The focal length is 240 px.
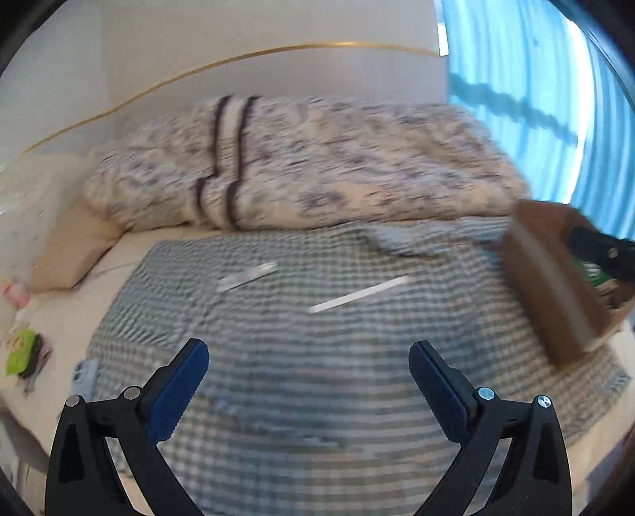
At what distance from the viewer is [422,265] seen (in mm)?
425

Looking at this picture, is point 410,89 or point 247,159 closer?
point 247,159

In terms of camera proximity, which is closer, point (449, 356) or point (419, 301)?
point (449, 356)

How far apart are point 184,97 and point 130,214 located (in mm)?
880

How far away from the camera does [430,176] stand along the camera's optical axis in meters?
0.537

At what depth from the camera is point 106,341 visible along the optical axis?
0.343m

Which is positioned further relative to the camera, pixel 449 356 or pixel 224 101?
pixel 224 101

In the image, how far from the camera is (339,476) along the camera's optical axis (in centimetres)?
18.9

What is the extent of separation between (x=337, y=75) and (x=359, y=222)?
96.0 centimetres

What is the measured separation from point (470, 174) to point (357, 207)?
346mm

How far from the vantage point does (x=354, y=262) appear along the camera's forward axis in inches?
18.22

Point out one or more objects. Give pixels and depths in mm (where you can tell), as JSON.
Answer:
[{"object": "patterned quilt", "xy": [318, 167], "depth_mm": 639}, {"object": "checked cloth", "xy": [278, 357], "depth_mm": 325}, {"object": "cream pillow", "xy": [76, 254]}, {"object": "brown cardboard box", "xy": [556, 286]}]

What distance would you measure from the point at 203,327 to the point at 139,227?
1.821 ft

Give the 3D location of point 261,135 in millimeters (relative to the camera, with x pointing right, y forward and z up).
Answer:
(-157, 712, 449)

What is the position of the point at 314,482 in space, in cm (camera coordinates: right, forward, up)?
(0.7, 18.7, -22.2)

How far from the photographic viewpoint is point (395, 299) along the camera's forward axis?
38.1 centimetres

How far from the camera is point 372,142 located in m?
0.663

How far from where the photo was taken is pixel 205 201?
1.833ft
